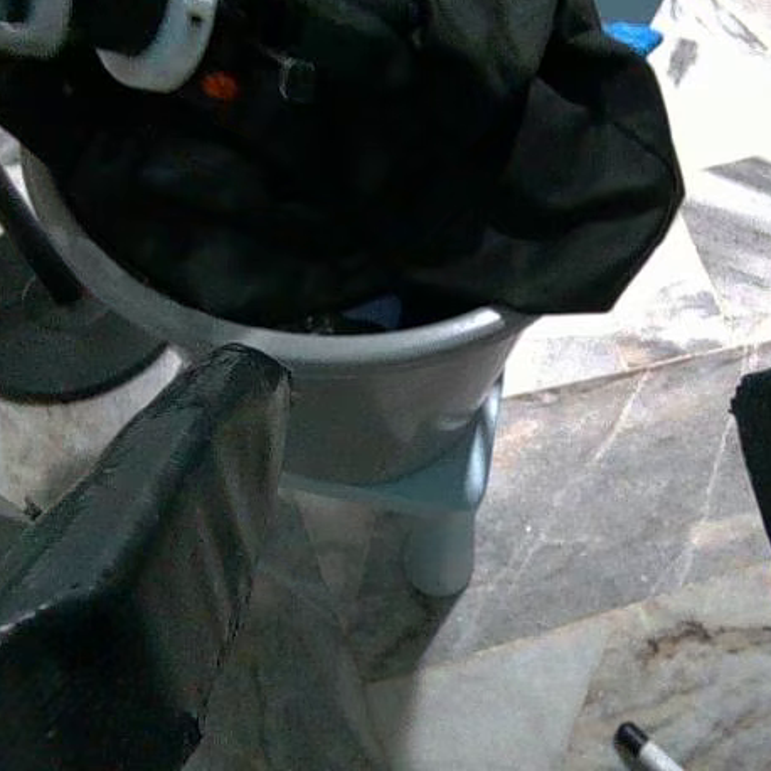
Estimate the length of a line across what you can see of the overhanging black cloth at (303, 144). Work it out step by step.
Real size: about 29.2 cm
Edge pixels: (38, 155), (667, 129)
Size in the image = sqrt((667 - 38)^2 + (155 - 129)^2) = 630 px
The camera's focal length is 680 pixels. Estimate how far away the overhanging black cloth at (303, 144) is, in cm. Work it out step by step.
Depth = focal length * real size / size in the image = 680 * 29.2 / 630 = 31.5 cm
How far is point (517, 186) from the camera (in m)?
0.32
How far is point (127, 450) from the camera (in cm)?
6.8
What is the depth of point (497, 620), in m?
0.78
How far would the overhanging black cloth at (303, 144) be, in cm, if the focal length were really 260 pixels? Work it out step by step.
Depth = focal length * real size / size in the image = 260 * 29.2 / 630 = 12.1 cm
